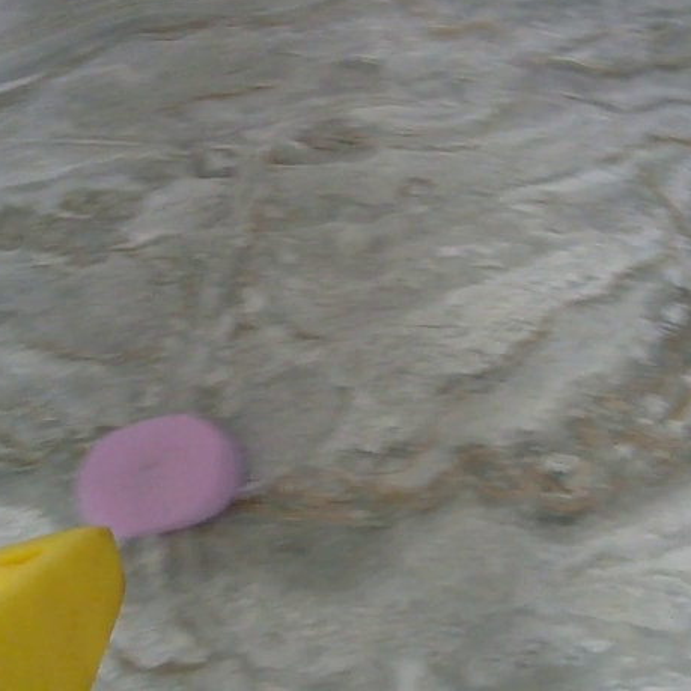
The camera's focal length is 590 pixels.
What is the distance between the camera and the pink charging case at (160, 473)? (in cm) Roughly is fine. Around 21 cm.
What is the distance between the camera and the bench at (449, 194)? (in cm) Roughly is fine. Around 26 cm.
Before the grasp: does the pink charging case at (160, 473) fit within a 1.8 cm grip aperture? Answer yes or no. No.
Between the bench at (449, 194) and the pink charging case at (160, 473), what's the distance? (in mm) 162 mm
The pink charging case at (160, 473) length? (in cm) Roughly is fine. About 6 cm.
